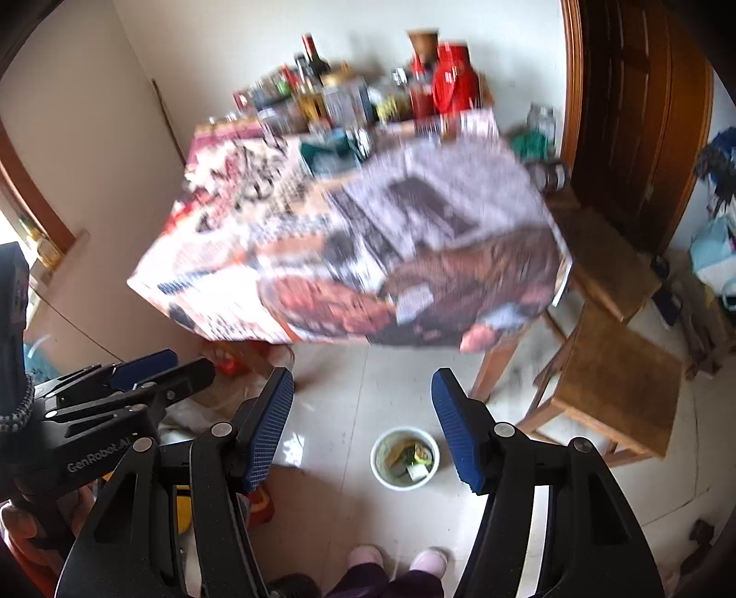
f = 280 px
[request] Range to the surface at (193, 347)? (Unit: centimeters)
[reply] 108.6 cm
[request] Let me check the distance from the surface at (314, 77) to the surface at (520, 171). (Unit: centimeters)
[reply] 56.3 cm
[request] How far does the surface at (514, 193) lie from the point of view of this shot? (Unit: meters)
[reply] 0.326 m
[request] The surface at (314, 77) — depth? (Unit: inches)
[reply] 21.8 in
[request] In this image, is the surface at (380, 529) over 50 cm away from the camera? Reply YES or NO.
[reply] YES
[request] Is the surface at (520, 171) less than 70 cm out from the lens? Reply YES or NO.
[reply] YES
